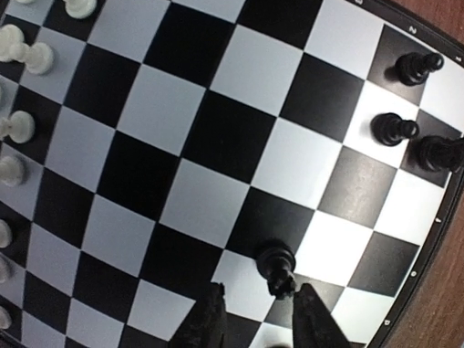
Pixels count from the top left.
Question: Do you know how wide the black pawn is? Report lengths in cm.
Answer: 1.6

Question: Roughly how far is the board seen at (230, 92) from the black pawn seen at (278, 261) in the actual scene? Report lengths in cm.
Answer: 7.4

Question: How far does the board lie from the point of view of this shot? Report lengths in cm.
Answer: 13.0

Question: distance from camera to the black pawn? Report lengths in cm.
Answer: 12.1

